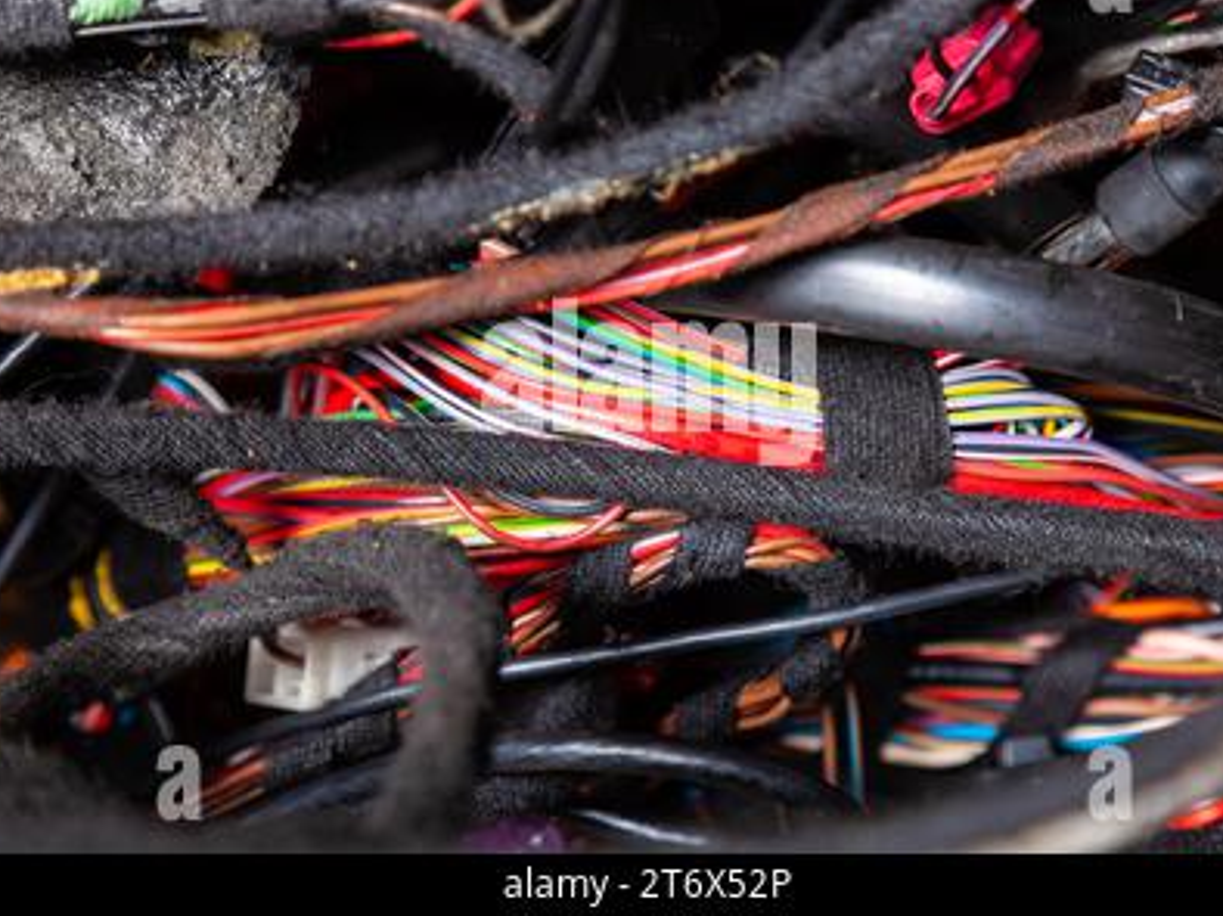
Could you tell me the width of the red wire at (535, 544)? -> about 0.002 m
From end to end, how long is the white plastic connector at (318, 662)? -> about 0.043 m
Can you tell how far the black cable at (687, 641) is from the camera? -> about 0.439 m
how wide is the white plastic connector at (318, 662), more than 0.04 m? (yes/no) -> no
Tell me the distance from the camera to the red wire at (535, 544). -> about 0.439 m
